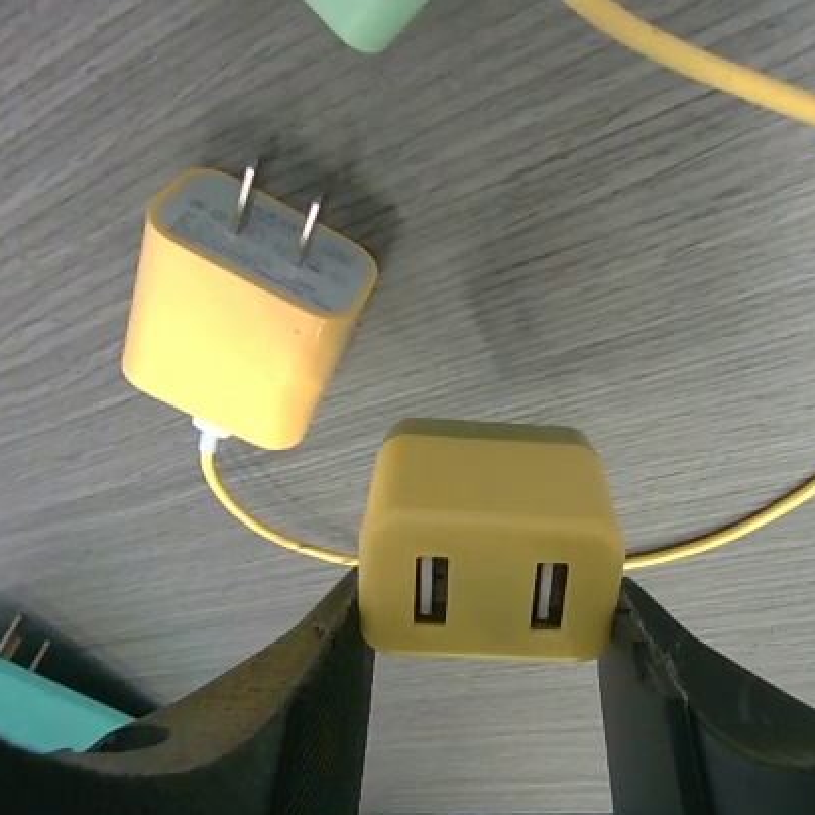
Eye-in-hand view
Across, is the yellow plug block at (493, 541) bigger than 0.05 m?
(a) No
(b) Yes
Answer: a
